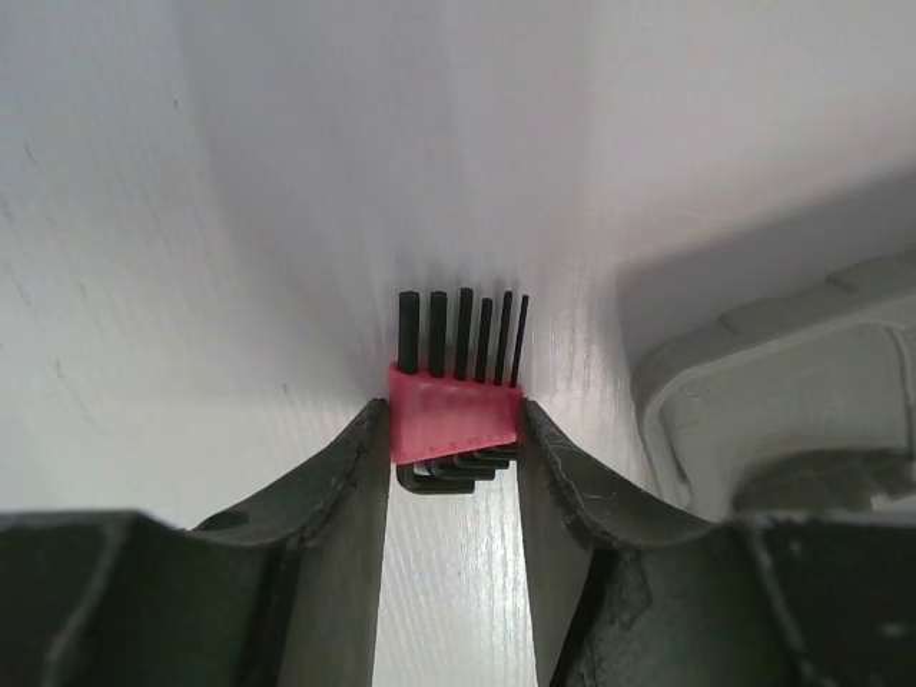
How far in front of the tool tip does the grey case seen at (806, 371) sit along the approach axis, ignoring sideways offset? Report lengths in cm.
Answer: 0.6 centimeters
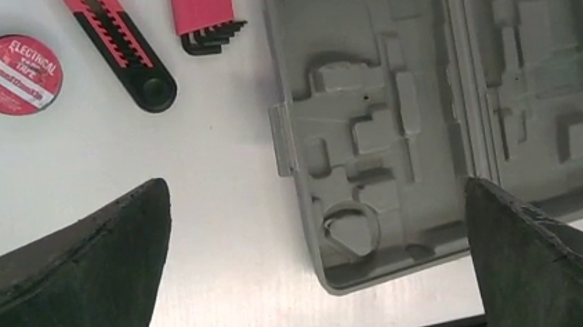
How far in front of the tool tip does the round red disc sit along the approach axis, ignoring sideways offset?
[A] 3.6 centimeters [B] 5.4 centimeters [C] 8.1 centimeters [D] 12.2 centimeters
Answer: D
